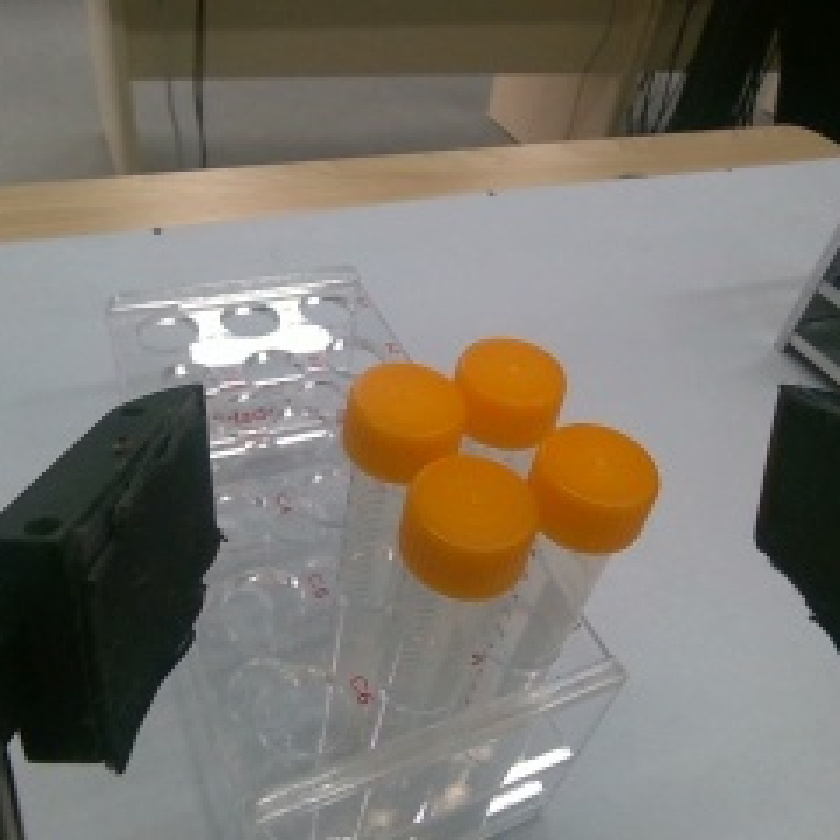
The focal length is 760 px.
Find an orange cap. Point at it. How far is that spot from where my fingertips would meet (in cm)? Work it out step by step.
Where the fingertips would meet: at (476, 433), depth ≈ 11.2 cm
Orange cap: at (467, 523), depth ≈ 11.3 cm
Forward = object depth - fingertip depth = 11.3 - 11.2 = 0.1 cm
Right of the fingertips ≈ -0.1 cm
Down from the fingertips ≈ 1.3 cm
Straight-line distance = √(forward² + right² + down²) = √(0.1² + (-0.1)² + 1.3²) = 1.3 cm
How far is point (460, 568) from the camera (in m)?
0.111
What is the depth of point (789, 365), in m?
0.369
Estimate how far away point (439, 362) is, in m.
0.337
